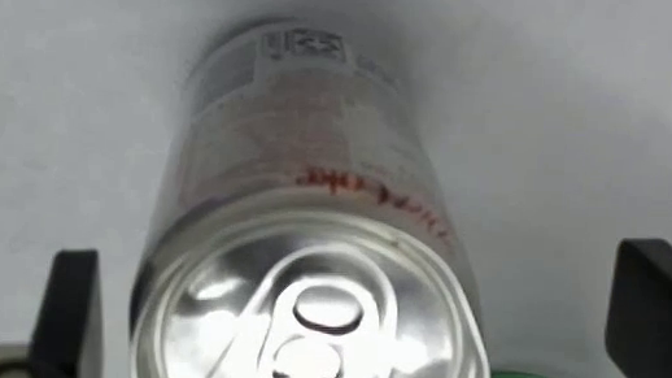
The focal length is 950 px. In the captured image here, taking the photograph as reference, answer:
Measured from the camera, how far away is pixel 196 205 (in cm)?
14.6

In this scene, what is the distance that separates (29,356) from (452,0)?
145 mm

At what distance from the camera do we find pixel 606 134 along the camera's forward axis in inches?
9.70

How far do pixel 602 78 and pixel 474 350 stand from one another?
0.377 ft

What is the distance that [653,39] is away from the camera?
237mm

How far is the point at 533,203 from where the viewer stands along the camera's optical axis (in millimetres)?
253

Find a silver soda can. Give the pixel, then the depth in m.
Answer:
(305, 355), 0.144 m

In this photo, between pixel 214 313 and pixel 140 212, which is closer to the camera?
pixel 214 313

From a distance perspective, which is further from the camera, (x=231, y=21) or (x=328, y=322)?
(x=231, y=21)

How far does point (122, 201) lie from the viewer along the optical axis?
0.803 ft

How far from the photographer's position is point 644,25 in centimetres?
23.6

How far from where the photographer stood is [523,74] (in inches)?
9.41

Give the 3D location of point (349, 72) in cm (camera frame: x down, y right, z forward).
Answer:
(-2.4, 0.2, 20.0)

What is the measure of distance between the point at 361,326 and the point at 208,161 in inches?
1.55

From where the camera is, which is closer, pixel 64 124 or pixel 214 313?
pixel 214 313

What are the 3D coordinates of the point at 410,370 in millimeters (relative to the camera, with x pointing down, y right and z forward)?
(27, 11, 146)

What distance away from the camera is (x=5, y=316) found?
10.06 inches

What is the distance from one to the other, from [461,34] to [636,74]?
0.04 metres
